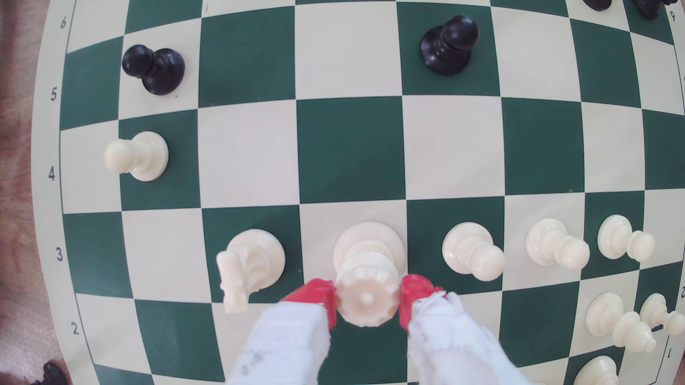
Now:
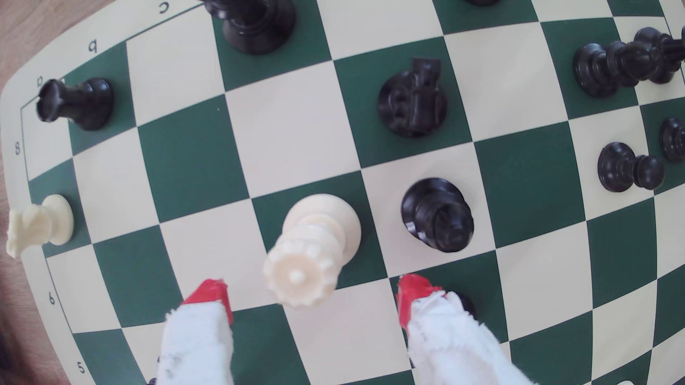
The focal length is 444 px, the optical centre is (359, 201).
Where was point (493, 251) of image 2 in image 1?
[489, 5]
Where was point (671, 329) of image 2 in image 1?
[663, 178]
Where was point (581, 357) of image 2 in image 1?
[573, 149]
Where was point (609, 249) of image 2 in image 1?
[592, 49]
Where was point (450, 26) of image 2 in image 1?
out of view
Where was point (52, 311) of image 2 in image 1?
[56, 34]
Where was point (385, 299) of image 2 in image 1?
[389, 15]
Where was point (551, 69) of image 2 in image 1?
out of view
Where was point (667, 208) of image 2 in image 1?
[643, 47]
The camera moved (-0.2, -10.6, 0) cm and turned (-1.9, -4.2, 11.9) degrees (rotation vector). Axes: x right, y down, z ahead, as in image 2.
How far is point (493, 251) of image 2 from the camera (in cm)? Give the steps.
Match in image 1: (489, 5)
Lens distortion: too large to triangulate
Depth by eye ≈ 14.0 cm
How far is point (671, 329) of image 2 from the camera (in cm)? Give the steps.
Match in image 1: (663, 178)
Lens distortion: too large to triangulate
Depth by eye ≈ 14.4 cm
